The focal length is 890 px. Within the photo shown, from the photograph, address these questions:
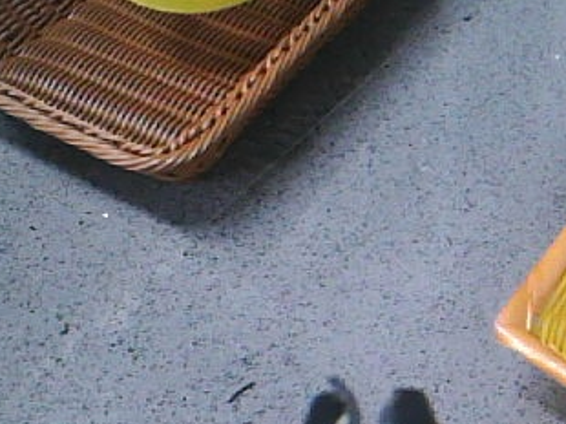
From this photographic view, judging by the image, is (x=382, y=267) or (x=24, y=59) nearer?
(x=382, y=267)

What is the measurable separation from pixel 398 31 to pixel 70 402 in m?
0.330

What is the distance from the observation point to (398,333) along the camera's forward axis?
47.0cm

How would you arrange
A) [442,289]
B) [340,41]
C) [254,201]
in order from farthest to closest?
[340,41] → [254,201] → [442,289]

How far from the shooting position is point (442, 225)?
1.678 ft

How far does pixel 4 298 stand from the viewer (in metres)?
0.518

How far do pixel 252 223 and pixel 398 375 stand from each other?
0.131 metres

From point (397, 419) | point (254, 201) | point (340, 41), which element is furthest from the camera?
point (340, 41)

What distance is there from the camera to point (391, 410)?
0.110 m

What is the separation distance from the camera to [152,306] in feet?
1.645

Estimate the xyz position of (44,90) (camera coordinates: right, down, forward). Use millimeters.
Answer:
(-156, -80, 607)

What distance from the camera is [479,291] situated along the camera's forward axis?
48.0 cm

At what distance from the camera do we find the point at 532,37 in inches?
23.80

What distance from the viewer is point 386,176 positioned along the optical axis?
1.772ft

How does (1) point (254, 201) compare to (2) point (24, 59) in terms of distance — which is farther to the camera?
(2) point (24, 59)

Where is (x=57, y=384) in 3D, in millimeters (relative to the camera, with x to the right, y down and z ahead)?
(-117, 90, 478)

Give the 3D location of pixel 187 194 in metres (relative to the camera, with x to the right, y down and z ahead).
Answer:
(-0.058, -0.011, 0.548)

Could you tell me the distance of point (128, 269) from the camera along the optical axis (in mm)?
519

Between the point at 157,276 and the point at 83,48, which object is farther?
the point at 83,48

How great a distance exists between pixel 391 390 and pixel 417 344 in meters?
0.029

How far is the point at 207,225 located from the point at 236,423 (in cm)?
12.9

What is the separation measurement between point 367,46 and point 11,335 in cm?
29.6

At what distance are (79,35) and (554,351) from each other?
41.1 centimetres
